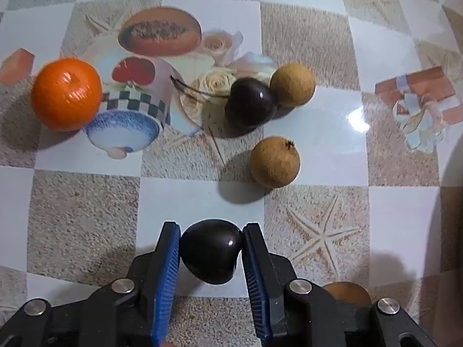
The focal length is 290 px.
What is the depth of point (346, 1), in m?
0.189
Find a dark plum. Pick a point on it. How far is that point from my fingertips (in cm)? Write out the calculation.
Where the fingertips would meet: at (207, 229), depth ≈ 13.1 cm
Dark plum: at (210, 250), depth ≈ 11.2 cm
Ahead = object depth - fingertip depth = 11.2 - 13.1 = -1.9 cm
Right of the fingertips ≈ 0.1 cm
Down from the fingertips ≈ 0.3 cm
Total distance = sqrt(ahead^2 + right^2 + down^2) = sqrt((-1.9)^2 + 0.1^2 + 0.3^2) = 1.9 cm
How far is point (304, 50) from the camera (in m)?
0.177
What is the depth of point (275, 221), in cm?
15.2
